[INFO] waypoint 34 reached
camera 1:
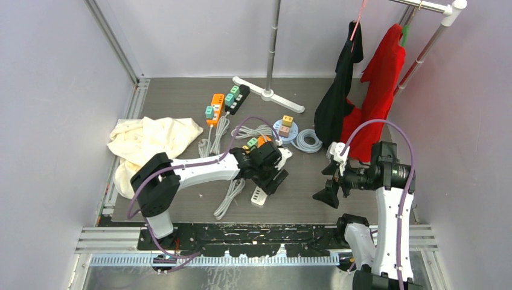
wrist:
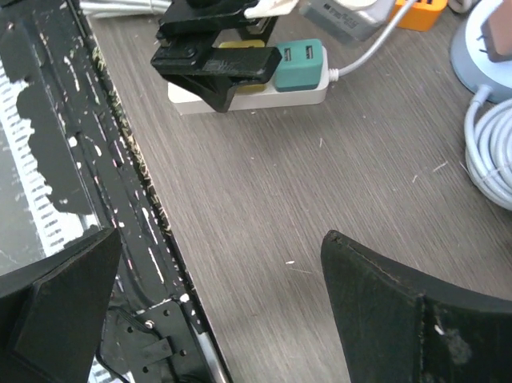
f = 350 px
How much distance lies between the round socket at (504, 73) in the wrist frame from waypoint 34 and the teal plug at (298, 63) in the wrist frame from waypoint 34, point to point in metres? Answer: 0.189 m
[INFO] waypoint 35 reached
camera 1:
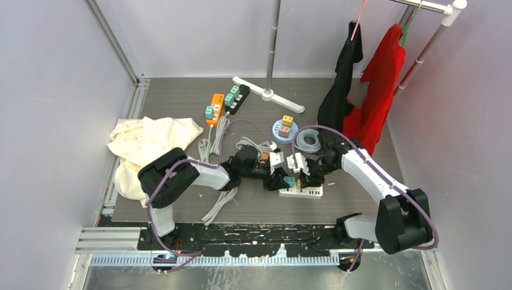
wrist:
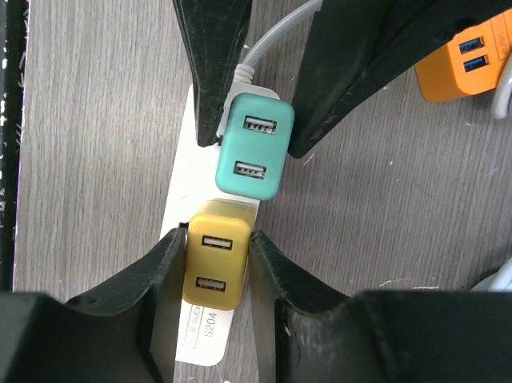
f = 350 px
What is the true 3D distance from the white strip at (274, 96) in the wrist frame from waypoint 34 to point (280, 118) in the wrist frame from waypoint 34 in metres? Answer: 0.027 m
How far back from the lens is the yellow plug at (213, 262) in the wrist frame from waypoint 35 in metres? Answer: 0.140 m
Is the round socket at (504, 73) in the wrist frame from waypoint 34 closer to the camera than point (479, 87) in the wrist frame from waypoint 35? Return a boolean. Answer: false
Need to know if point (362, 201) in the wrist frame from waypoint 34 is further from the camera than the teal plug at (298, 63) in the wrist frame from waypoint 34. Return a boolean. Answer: true
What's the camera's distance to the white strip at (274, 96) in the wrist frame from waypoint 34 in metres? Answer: 0.345 m
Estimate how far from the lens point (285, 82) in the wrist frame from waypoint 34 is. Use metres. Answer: 0.315 m
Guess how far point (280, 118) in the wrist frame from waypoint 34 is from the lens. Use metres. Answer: 0.364 m
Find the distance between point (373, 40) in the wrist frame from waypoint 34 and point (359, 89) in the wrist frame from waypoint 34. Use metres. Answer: 0.058 m
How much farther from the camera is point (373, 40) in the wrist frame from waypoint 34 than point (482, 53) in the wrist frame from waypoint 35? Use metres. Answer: 0.189 m
